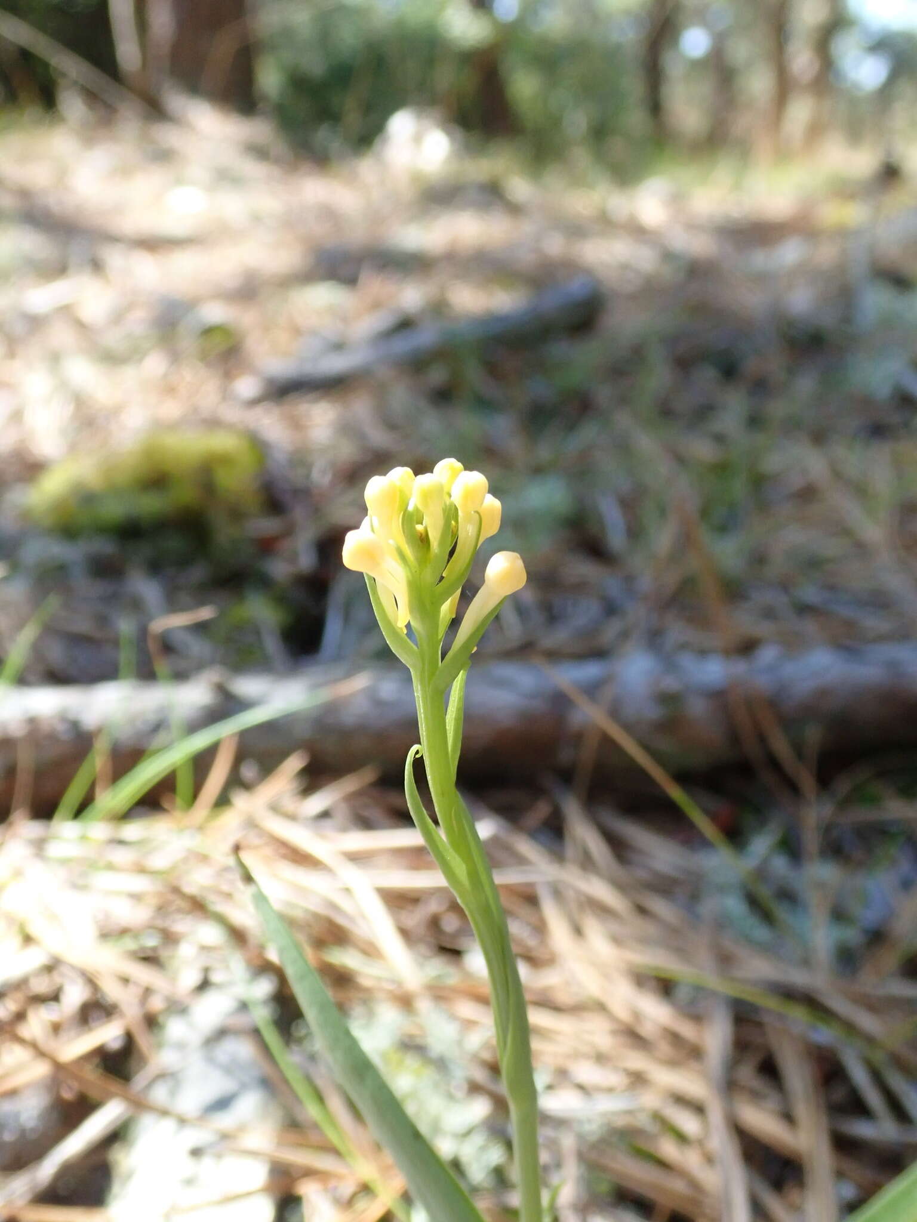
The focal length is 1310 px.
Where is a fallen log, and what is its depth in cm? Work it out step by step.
Pixel: (430, 342)
Opposite edges: (236, 390), (603, 298)
Apparent span = sqrt((603 - 236)^2 + (390 - 298)^2) = 378 px
Physical span ≈ 35.4 cm
Distance from the camera = focal length * physical span / apparent span = 1310 * 35.4 / 378 = 122.7 cm
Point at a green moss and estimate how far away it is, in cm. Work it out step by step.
Pixel: (154, 487)
Opposite edges: (27, 503), (262, 472)
Apparent span = sqrt((262 - 27)^2 + (503 - 472)^2) = 237 px
Physical span ≈ 17.0 cm
Distance from the camera = focal length * physical span / apparent span = 1310 * 17.0 / 237 = 94.0 cm
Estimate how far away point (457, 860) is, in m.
0.47
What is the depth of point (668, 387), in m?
1.20
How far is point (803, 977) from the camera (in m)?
0.66
